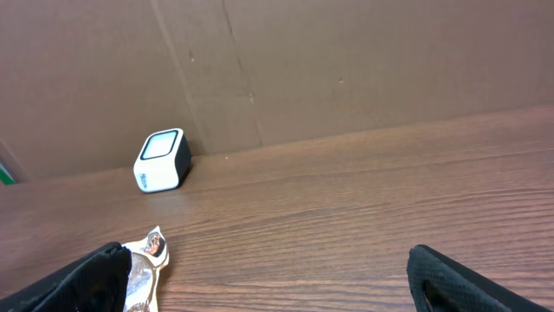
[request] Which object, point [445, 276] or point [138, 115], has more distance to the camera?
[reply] Point [138, 115]
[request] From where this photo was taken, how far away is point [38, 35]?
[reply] 63.6 cm
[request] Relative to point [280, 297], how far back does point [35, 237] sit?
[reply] 23.2 cm
